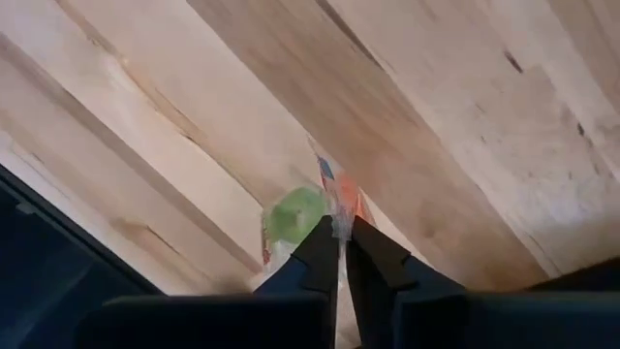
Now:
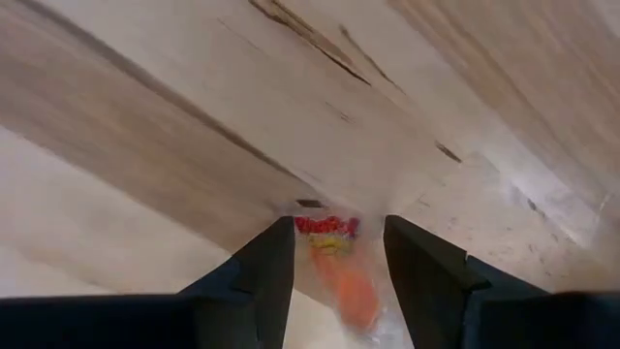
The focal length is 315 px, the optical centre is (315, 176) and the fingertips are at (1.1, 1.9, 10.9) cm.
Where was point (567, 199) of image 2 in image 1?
[615, 129]
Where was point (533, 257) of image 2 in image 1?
[571, 187]
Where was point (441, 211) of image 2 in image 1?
[494, 121]
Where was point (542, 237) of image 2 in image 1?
[583, 166]
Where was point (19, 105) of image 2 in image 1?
out of view
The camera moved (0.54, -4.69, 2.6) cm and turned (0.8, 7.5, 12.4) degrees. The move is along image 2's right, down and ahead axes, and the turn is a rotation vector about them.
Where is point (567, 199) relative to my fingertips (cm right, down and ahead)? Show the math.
In image 1: (615, 129)
Lens distortion: small
Corrected for the turn = (615, 129) rotated by (-0.8, -7.5, -12.4) degrees = (530, 85)
Parallax in y = 85 - 199 = -114 px
Pixels from centre = 85 - 176 = -91 px
Depth = (focal length × move down - pixels from centre × move ahead) / parallax = (315 × (-4.69) - (-91) × 2.6) / (-114) = (-1477.35 - (-236.6)) / (-114) = -1240.75 / (-114) = 10.9 cm
Right of the camera = (x - centre x) × depth / focal length = (567 - 315) × 10.9 / 315 = 8.7 cm
Down from the camera = (y - centre y) × depth / focal length = (199 - 176) × 10.9 / 315 = 0.8 cm
From the fingertips = (right, down, depth) - fingertips = (8.7, 0.8, 10.9) - (1.1, 1.9, 10.9) = (7.6, -1.1, 0.0) cm
Between the fingers? no
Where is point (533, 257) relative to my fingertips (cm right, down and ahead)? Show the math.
In image 1: (571, 187)
Lens distortion: small
Corrected for the turn = (571, 187) rotated by (-0.8, -7.5, -12.4) degrees = (506, 144)
Parallax in y = 144 - 257 = -113 px
Pixels from centre = 144 - 176 = -32 px
Depth = (focal length × move down - pixels from centre × move ahead) / parallax = (315 × (-4.69) - (-32) × 2.6) / (-113) = (-1477.35 - (-83.2)) / (-113) = -1394.15 / (-113) = 12.3 cm
Right of the camera = (x - centre x) × depth / focal length = (533 - 315) × 12.3 / 315 = 8.5 cm
Down from the camera = (y - centre y) × depth / focal length = (257 - 176) × 12.3 / 315 = 3.2 cm
From the fingertips = (right, down, depth) - fingertips = (8.5, 3.2, 12.3) - (1.1, 1.9, 10.9) = (7.4, 1.3, 1.4) cm
Between the fingers? no
